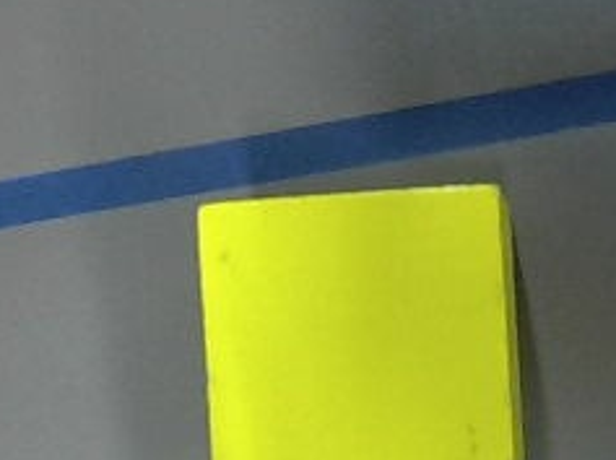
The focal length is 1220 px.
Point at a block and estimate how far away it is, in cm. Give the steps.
Position in the image: (359, 333)
Edge pixels: (207, 359), (516, 342)
Span in the image = sqrt((516 - 207)**2 + (359 - 342)**2) = 309 px
Actual span ~ 5.3 cm
Distance from the camera = focal length * actual span / span in the image = 1220 * 5.3 / 309 = 20.9 cm
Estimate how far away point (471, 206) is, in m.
0.200
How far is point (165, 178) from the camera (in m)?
0.260
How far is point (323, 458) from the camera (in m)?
0.205
